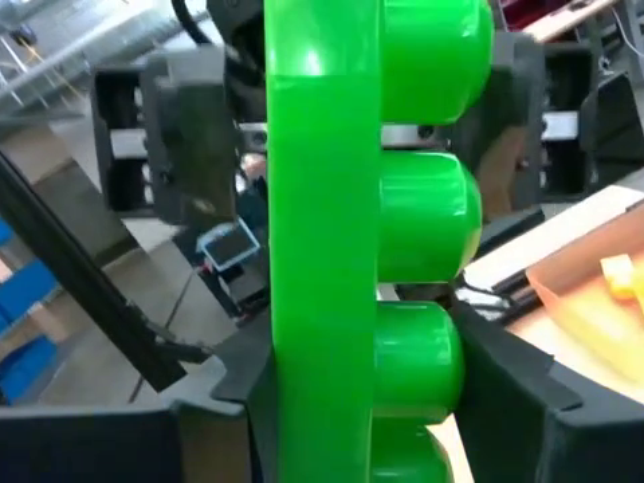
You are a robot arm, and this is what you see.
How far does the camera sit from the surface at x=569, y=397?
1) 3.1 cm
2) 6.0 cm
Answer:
2
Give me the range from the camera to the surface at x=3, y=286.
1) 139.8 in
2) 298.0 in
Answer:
1
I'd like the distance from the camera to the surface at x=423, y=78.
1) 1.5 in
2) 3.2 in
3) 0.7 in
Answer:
2
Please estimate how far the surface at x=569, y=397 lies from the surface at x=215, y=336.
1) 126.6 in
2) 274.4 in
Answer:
1
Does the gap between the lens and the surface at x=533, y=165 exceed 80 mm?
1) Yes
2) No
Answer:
1
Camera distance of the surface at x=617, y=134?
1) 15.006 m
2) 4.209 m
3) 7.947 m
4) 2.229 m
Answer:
4
